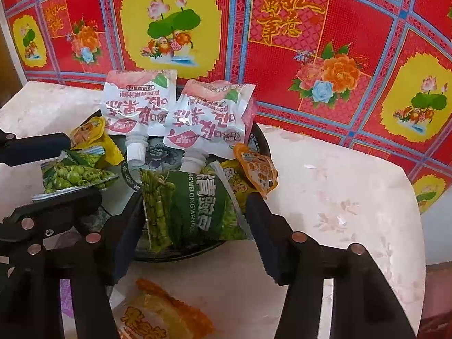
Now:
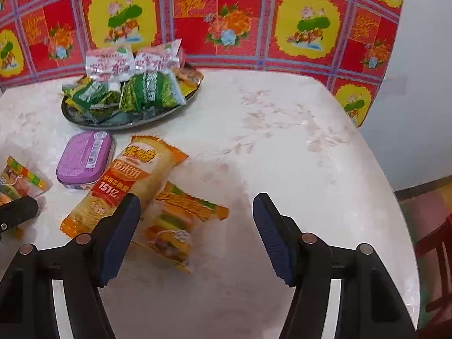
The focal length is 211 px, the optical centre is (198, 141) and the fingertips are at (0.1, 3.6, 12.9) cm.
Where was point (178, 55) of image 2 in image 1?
[246, 115]
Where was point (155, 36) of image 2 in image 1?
[215, 64]
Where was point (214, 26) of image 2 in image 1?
[307, 70]
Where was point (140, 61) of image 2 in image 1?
[184, 112]
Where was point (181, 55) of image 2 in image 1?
[250, 113]
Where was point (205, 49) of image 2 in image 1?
[285, 99]
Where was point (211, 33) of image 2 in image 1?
[300, 80]
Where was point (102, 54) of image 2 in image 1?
[129, 83]
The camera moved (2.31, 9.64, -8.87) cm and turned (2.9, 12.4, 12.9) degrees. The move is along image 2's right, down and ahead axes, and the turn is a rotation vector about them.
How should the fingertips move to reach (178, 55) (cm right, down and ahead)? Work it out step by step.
Same point in image 1: (246, 115)
Lens distortion: too large to triangulate
Depth ≈ 25.9 cm
Right of the camera ≈ -2.5 cm
Down from the camera ≈ -11.3 cm
From the fingertips = (right, down, depth) - fingertips = (-2.5, -11.3, 25.9) - (0.1, 3.6, 12.9) = (-2.6, -14.9, 13.0) cm
Would the fingertips close on that exact spot? no
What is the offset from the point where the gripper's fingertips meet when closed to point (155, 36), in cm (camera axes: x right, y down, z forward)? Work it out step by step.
Same point in image 1: (215, 64)
Lens distortion: too large to triangulate
Depth ≈ 29.2 cm
Right of the camera ≈ -6.6 cm
Down from the camera ≈ -16.1 cm
From the fingertips = (right, down, depth) - fingertips = (-6.6, -16.1, 29.2) - (0.1, 3.6, 12.9) = (-6.7, -19.7, 16.3) cm
Would the fingertips close on that exact spot? no
